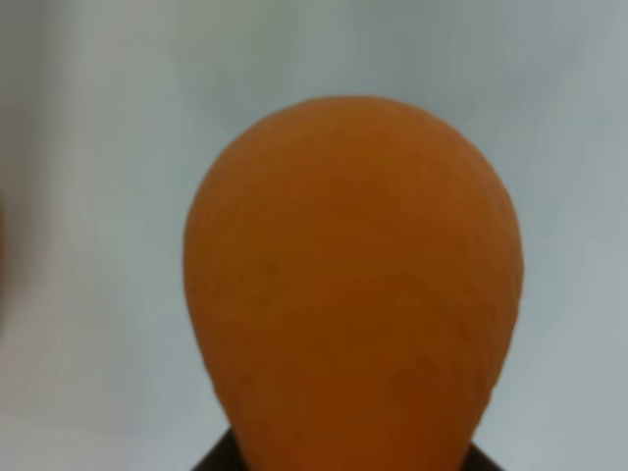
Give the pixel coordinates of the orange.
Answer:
[353,285]

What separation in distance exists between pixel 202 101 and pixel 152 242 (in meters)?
0.07

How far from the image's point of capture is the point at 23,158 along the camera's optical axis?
0.30 meters

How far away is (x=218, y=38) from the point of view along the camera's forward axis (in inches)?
11.36

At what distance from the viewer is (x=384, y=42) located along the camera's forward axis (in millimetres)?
287

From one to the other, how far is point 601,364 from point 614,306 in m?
0.03

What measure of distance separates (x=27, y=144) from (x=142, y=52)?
0.07 meters

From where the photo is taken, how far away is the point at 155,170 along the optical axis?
29.8cm

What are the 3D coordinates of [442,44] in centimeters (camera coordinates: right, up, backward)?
(6.0, 9.2, -28.7)

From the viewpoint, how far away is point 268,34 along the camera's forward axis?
288 mm

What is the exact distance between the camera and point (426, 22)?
0.938ft

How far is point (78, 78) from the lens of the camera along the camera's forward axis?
0.960 ft

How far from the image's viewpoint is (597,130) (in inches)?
11.49

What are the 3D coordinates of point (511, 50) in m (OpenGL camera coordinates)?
(0.093, 0.088, -0.287)

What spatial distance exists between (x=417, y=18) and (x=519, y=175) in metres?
0.09
